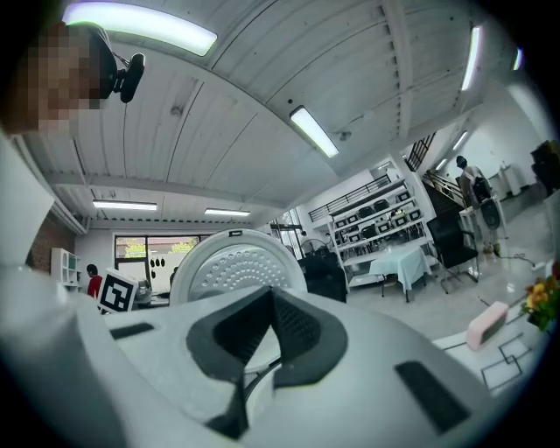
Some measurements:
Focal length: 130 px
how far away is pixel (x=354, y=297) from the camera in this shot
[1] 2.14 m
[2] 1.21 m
[1] 2.14 m
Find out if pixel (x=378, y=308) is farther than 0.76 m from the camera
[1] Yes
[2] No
[1] Yes
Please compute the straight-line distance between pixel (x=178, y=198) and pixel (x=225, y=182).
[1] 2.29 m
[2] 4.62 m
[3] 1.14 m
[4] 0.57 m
[3] 1.14 m
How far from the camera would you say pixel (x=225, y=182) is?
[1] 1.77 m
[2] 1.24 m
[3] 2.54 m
[3] 2.54 m
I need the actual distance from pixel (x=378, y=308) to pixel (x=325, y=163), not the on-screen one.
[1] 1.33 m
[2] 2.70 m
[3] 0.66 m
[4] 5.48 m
[2] 2.70 m
